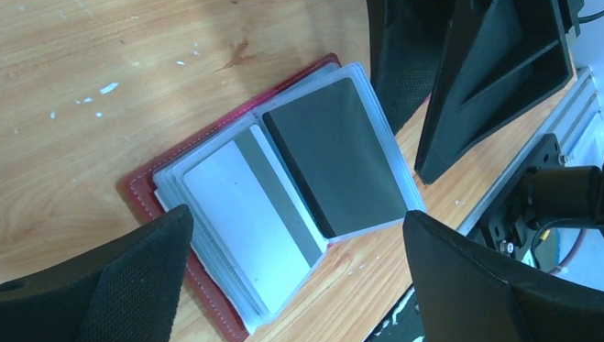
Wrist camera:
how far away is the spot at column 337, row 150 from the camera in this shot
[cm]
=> 21 centimetres
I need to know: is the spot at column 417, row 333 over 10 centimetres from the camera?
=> yes
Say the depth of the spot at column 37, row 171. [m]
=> 0.16 metres
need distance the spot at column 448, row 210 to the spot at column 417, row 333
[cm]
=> 10 centimetres
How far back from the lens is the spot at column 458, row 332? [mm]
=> 102 millimetres
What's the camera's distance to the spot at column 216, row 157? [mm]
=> 193 millimetres
